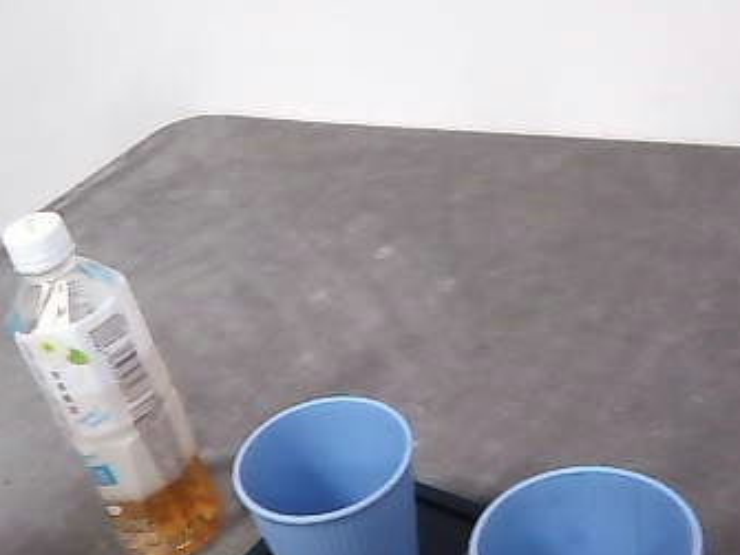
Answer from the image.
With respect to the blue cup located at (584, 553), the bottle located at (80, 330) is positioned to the left in the frame.
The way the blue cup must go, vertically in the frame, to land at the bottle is up.
